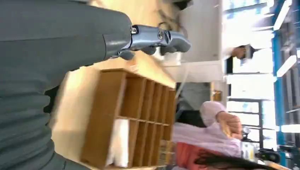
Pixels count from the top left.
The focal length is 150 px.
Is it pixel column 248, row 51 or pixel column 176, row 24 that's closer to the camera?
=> pixel column 176, row 24
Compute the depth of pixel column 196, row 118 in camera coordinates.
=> 43.7 inches
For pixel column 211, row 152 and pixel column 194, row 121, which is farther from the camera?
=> pixel column 194, row 121
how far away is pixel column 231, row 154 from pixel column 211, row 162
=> 4.4 inches
